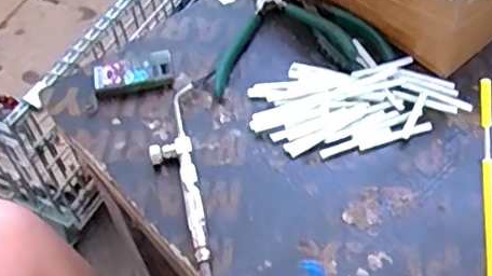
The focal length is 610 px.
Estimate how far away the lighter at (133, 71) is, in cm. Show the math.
Endpoints: (93, 84), (172, 67)
Physical size ≈ 7.1 cm
Apparent size = √((172 - 93)² + (84 - 67)²) = 81 px
Distance from the camera = focal length × physical size / apparent size = 610 × 7.1 / 81 = 53.5 cm
